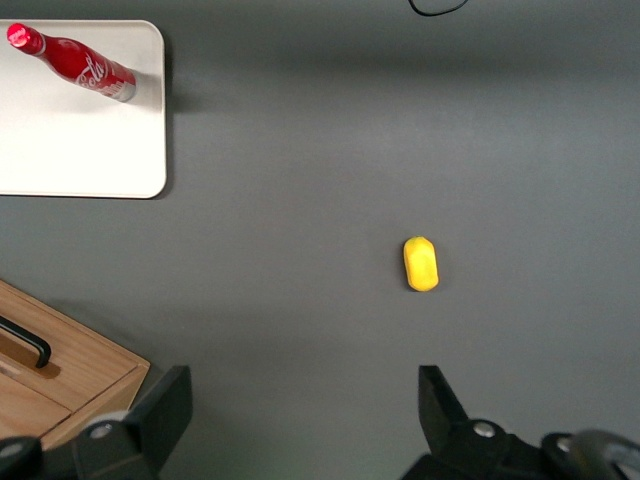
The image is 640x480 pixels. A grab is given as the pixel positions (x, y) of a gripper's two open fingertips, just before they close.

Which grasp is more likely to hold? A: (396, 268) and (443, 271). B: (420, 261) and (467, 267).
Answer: A

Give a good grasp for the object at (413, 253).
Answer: [[397, 266], [439, 259]]

